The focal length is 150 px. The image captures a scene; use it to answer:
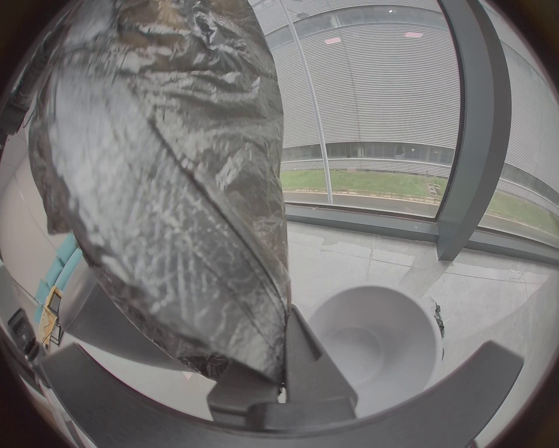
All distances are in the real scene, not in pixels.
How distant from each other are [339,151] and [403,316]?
1.727 feet

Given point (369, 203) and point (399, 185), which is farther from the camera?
point (369, 203)

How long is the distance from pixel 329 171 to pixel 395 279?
0.467m

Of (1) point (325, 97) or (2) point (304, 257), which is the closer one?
(1) point (325, 97)

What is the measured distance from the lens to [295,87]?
400 millimetres

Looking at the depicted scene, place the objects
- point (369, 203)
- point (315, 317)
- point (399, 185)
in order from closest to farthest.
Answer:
1. point (315, 317)
2. point (399, 185)
3. point (369, 203)

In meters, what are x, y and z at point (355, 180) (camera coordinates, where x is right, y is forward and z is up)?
(0.299, 0.549, 0.174)

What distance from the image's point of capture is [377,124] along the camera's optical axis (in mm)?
370

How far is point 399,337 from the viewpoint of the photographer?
0.208 meters

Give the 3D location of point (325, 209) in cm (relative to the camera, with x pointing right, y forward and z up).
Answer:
(21.4, 69.1, 7.1)

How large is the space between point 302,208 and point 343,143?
362 millimetres

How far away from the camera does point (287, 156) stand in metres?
0.623

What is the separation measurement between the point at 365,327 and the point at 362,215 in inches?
16.99

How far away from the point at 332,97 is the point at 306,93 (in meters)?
0.088

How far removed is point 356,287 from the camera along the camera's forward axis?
22.9cm

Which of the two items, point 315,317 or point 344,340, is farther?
point 344,340

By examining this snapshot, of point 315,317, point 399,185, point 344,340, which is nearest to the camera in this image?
point 315,317

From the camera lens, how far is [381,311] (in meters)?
0.238

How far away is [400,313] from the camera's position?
0.668ft

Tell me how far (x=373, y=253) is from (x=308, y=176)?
0.413 meters

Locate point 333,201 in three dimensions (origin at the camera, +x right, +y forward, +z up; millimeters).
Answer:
(248, 670, 107)

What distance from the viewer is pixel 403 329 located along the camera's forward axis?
197 mm

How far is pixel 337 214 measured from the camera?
25.35 inches
